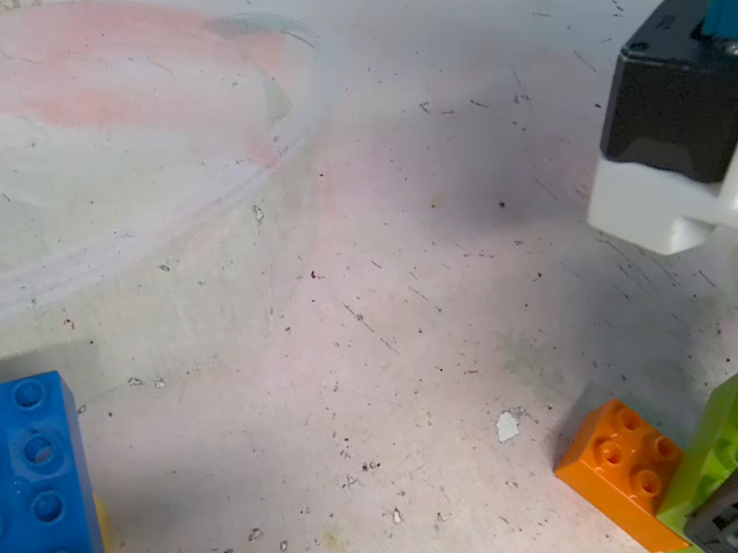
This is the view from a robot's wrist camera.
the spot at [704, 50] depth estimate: 14 centimeters
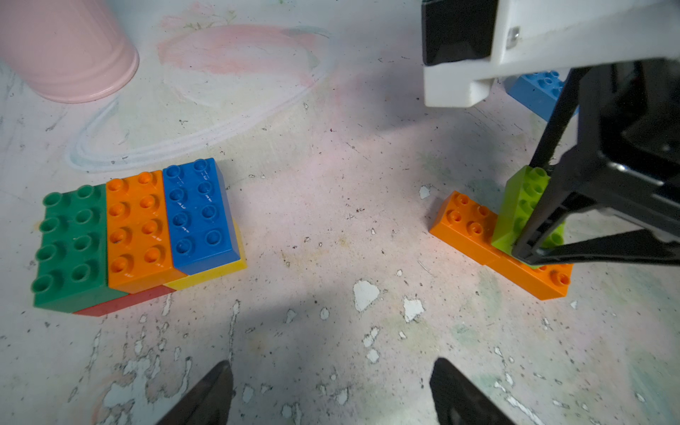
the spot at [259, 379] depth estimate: 15 centimeters
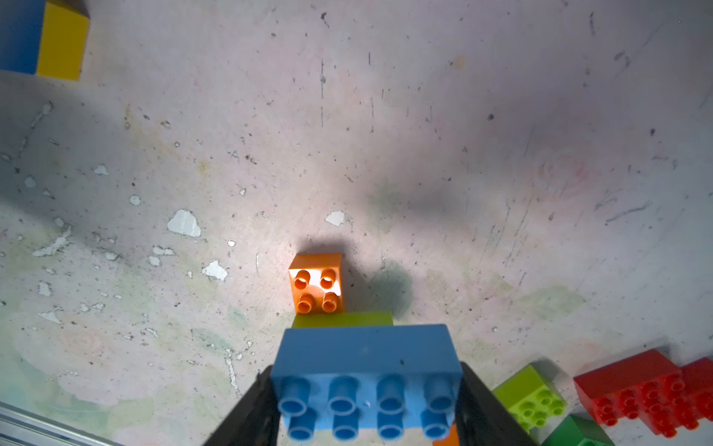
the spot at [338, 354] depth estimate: 8 centimeters
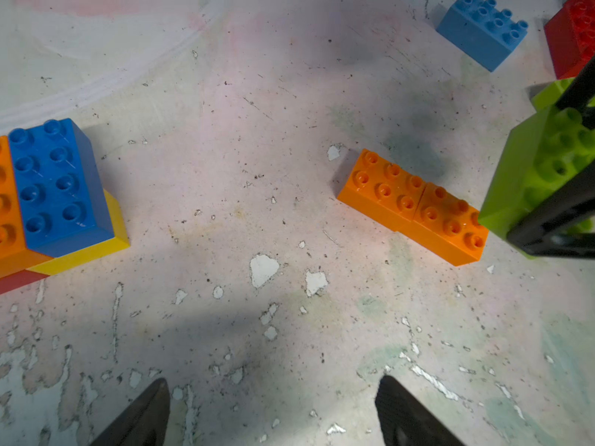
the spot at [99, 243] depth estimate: 13 centimeters
